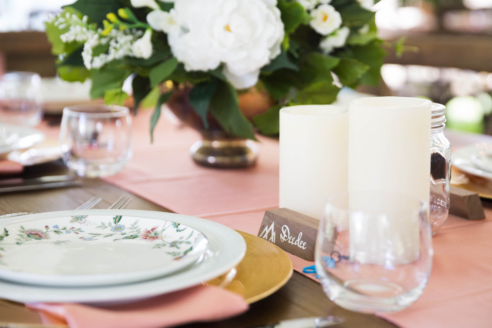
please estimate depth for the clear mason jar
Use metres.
0.804 meters
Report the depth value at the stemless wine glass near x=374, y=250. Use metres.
0.606 meters
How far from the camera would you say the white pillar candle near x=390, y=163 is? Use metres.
0.723 meters
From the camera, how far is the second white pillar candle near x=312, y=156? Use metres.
0.799 meters
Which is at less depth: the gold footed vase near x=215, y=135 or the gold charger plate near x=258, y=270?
The gold charger plate
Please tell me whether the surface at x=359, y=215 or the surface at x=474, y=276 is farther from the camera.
The surface at x=474, y=276
